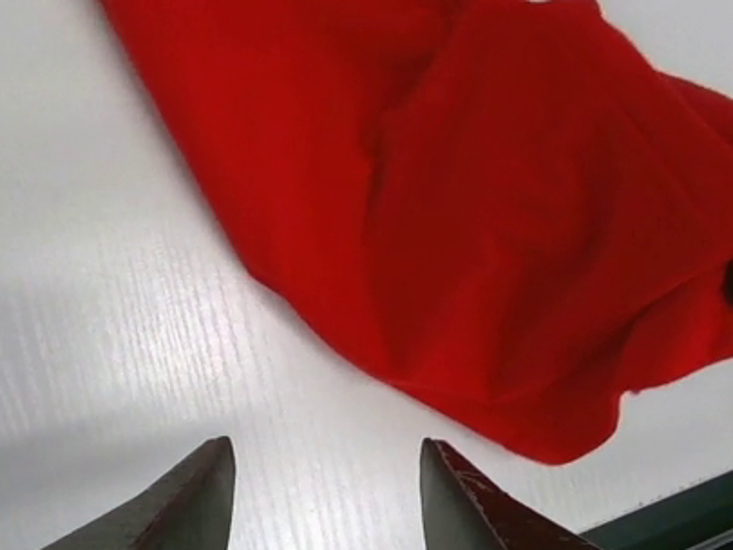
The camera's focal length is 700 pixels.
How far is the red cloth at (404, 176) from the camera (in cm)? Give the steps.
Actual span ≈ 12.1 cm
Edges: (302, 316), (534, 2)
Span in the image = √((534 - 302)² + (316 - 2)²) = 390 px
Distance = focal length × actual span / span in the image = 700 × 12.1 / 390 = 21.7 cm
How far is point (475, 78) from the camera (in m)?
0.225
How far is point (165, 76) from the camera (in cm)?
21.9
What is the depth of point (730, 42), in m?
0.307
